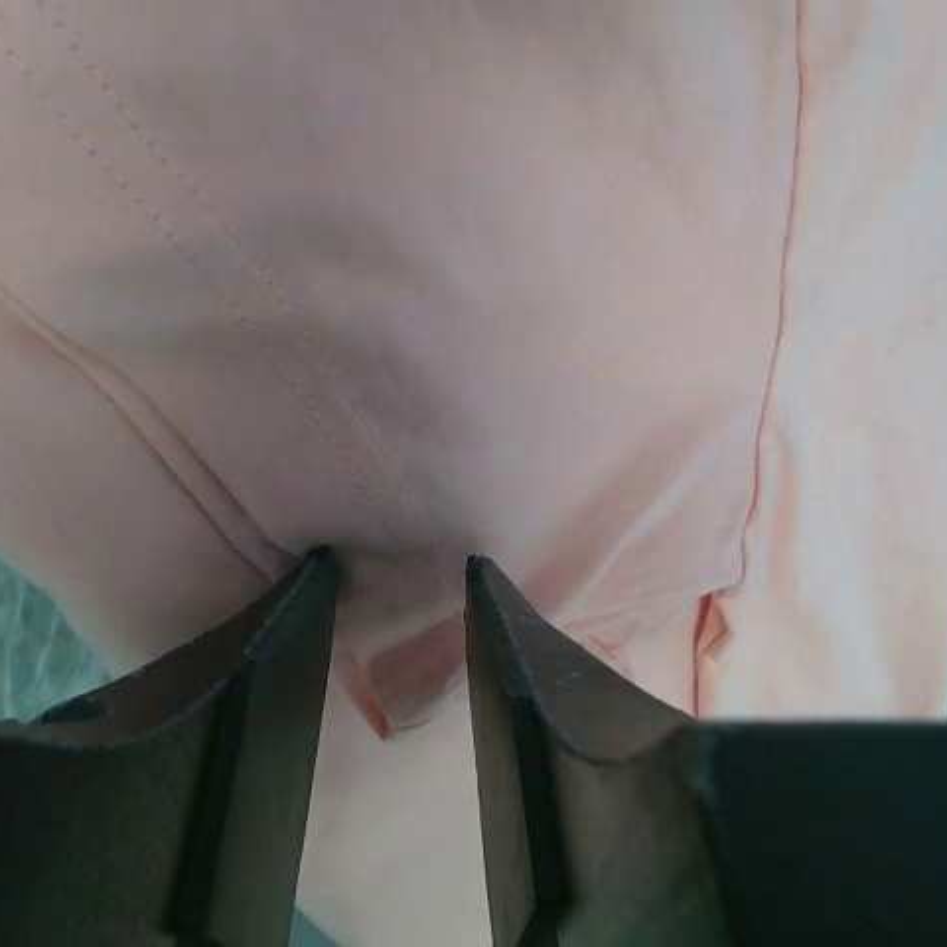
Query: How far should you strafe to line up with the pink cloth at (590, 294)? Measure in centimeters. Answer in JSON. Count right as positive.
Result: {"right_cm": 4}
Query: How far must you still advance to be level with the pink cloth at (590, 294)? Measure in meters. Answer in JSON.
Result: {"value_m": 0.04}
